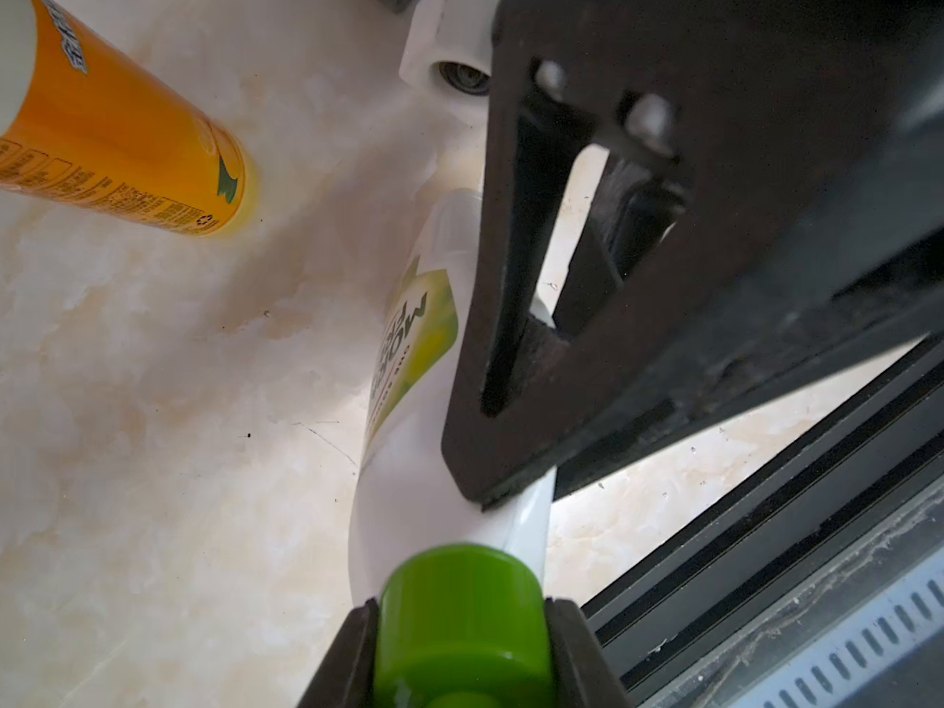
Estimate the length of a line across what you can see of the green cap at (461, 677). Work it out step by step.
Real size: about 2.7 cm
Opposite edges: (374, 677), (552, 677)
Size in the image = 552 - 374 = 178 px
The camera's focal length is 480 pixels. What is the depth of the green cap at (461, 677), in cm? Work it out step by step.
Depth = focal length * real size / size in the image = 480 * 2.7 / 178 = 7.3 cm
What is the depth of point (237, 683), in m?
0.28
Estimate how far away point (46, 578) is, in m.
0.28
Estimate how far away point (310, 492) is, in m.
0.27
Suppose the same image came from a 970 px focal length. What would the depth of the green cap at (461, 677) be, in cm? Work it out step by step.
Depth = focal length * real size / size in the image = 970 * 2.7 / 178 = 14.7 cm
